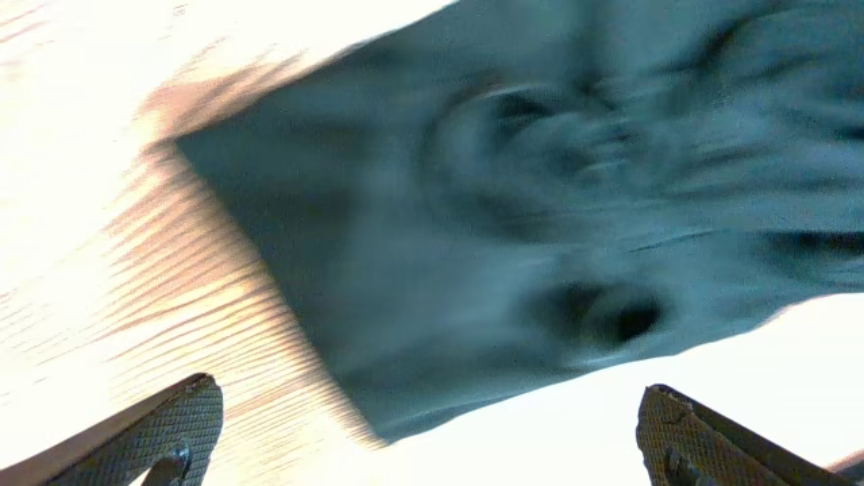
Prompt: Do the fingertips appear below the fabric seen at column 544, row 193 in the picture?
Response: Yes.

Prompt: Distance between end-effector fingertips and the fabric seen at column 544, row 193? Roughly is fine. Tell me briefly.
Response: I estimate 148mm.

